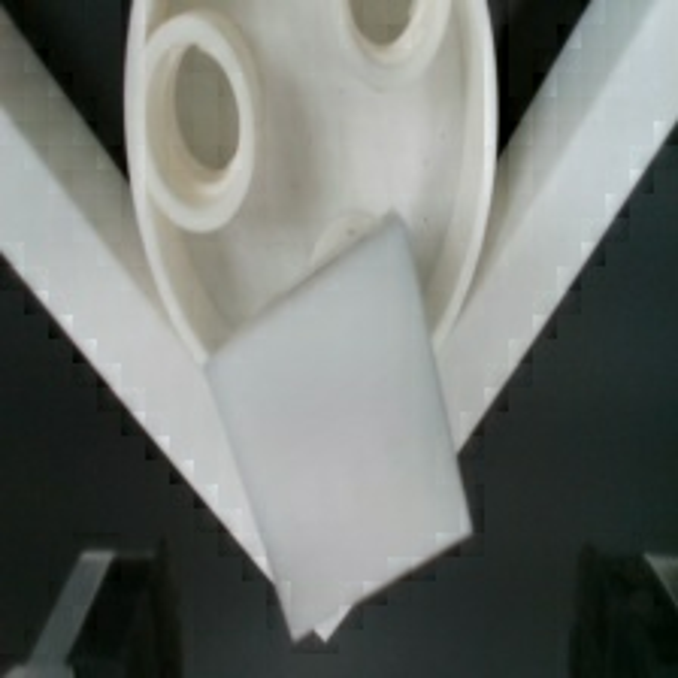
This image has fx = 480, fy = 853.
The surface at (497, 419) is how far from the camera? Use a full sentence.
The z-distance from the camera to the surface at (497, 419) is 192 millimeters.

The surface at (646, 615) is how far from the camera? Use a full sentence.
The z-distance from the camera to the surface at (646, 615) is 72 millimeters.

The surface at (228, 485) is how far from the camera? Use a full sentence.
The z-distance from the camera to the surface at (228, 485) is 155 millimeters.

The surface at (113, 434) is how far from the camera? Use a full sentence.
The z-distance from the camera to the surface at (113, 434) is 181 millimeters.

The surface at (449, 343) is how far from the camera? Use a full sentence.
The z-distance from the camera to the surface at (449, 343) is 149 millimeters.

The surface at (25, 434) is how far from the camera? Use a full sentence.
The z-distance from the camera to the surface at (25, 434) is 178 millimeters.

